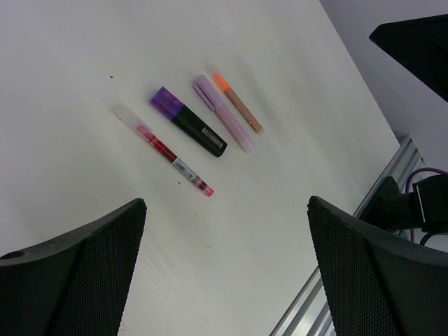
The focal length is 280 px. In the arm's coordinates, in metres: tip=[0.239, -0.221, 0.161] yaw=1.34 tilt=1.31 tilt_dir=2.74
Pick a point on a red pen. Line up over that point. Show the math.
Red pen: at (122, 111)
Spot straight below the gripper: (143, 237)
Offset right in the image ≈ -0.039 m
Offset up in the image ≈ 0.128 m
Image right, in the arm's axes = (cos(yaw), sin(yaw)) = (cos(1.34), sin(1.34)) = (0.229, 0.973)
Image up, in the arm's axes = (-sin(yaw), cos(yaw)) = (-0.973, 0.229)
Move = offset right * image right + offset up * image up = -0.039 * (0.229, 0.973) + 0.128 * (-0.973, 0.229) = (-0.133, -0.009) m
Target = tip + move = (0.239, -0.221) + (-0.133, -0.009) = (0.106, -0.230) m
Distance to move = sqrt((-0.133)^2 + (-0.009)^2) = 0.133 m
Lined up already (within 0.02 m)? 0.133 >= 0.02, so no
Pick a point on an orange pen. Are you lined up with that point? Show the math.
Orange pen: at (212, 71)
Spot straight below the gripper: (143, 237)
Offset right in the image ≈ 0.068 m
Offset up in the image ≈ 0.231 m
Image right, in the arm's axes = (cos(yaw), sin(yaw)) = (cos(1.34), sin(1.34)) = (0.229, 0.973)
Image up, in the arm's axes = (-sin(yaw), cos(yaw)) = (-0.973, 0.229)
Move = offset right * image right + offset up * image up = 0.068 * (0.229, 0.973) + 0.231 * (-0.973, 0.229) = (-0.209, 0.119) m
Target = tip + move = (0.239, -0.221) + (-0.209, 0.119) = (0.030, -0.102) m
Distance to move = sqrt((-0.209)^2 + 0.119^2) = 0.241 m
Lined up (within 0.02 m)? 0.241 >= 0.02, so no
